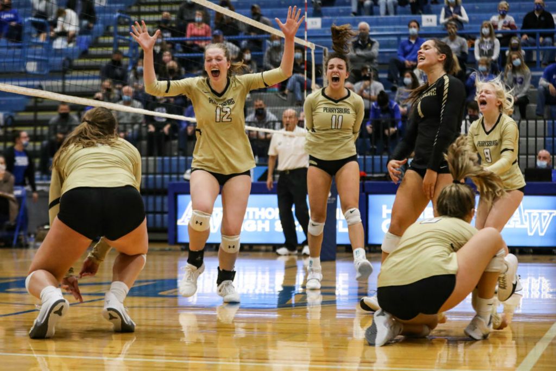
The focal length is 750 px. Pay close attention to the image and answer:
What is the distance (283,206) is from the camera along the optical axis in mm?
10312

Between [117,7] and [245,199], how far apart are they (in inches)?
474

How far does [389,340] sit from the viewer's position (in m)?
3.88

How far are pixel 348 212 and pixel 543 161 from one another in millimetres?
6358

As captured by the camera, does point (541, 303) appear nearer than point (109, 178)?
No

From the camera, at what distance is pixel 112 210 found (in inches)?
164

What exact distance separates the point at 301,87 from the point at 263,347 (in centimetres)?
1008

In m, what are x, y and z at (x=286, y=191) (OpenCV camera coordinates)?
(0.12, 0.08, 10.29)

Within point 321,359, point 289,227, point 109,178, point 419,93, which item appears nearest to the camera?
point 321,359

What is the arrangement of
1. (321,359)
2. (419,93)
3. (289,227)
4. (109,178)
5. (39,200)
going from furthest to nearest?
(39,200) > (289,227) > (419,93) > (109,178) > (321,359)

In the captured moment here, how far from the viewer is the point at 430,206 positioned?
10.5 m

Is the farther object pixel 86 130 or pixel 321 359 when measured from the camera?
pixel 86 130

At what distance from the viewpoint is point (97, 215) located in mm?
4148

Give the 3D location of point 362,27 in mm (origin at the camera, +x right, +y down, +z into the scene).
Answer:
(1608, -2981, 14289)

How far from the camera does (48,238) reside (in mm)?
4164

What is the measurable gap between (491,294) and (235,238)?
209cm

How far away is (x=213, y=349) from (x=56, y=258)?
42.2 inches

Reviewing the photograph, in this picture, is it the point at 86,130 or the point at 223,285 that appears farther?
the point at 223,285

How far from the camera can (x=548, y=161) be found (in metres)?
11.3

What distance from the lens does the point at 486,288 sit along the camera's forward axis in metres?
3.97

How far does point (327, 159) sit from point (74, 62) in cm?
1111

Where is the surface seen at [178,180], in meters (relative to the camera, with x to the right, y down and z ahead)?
(-1.65, -0.08, 12.49)

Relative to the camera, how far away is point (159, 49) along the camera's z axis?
1252 cm
